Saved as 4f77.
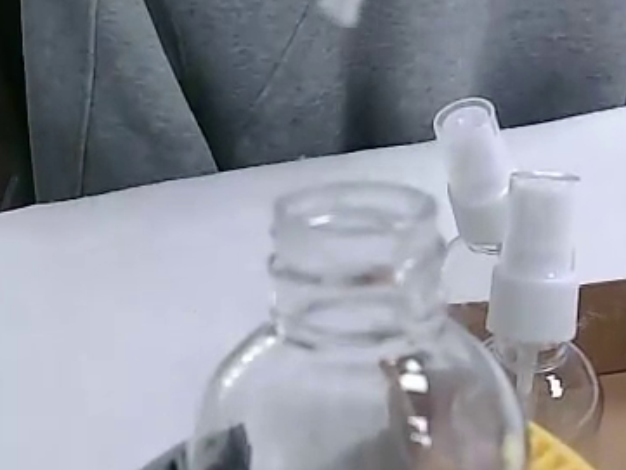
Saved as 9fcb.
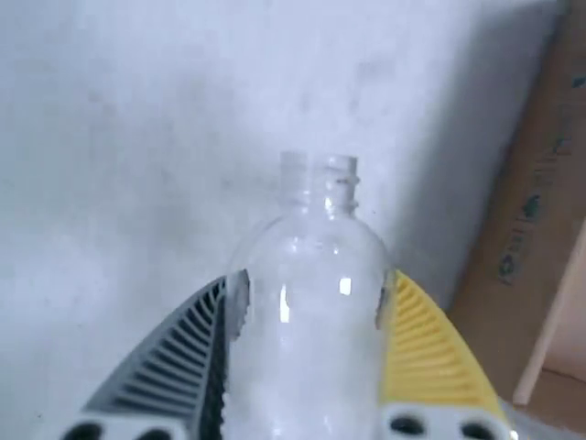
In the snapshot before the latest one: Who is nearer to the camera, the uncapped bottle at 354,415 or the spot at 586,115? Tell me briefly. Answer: The uncapped bottle at 354,415 is in front.
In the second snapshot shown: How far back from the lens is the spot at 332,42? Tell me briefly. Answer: Maybe 17.7 cm.
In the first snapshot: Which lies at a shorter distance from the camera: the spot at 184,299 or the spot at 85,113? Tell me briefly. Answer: Pretty sure it's the spot at 184,299.
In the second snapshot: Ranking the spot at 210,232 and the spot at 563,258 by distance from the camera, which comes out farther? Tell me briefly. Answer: The farther one is the spot at 210,232.
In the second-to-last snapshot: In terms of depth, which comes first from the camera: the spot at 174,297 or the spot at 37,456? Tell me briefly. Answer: Going with the spot at 37,456.
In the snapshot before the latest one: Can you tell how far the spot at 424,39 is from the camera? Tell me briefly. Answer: Approximately 51.1 cm.
